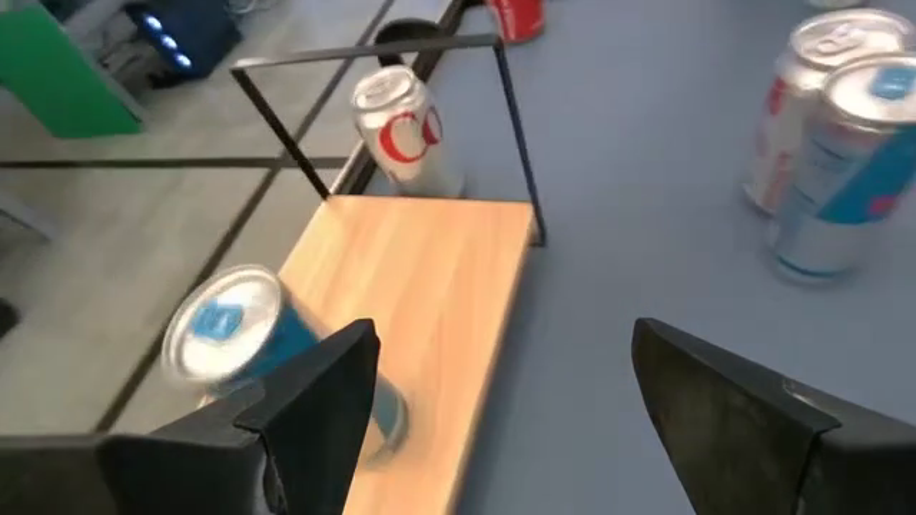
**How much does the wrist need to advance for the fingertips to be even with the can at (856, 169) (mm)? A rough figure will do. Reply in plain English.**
Roughly 134 millimetres.

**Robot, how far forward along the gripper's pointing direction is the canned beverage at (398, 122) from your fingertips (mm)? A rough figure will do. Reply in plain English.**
Still 279 millimetres.

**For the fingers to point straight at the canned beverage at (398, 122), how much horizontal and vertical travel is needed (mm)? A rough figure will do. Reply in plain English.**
Move the gripper 61 millimetres to the left and 35 millimetres up.

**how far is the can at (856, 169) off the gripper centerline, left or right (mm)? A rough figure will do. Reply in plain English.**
Close to 185 millimetres to the right.

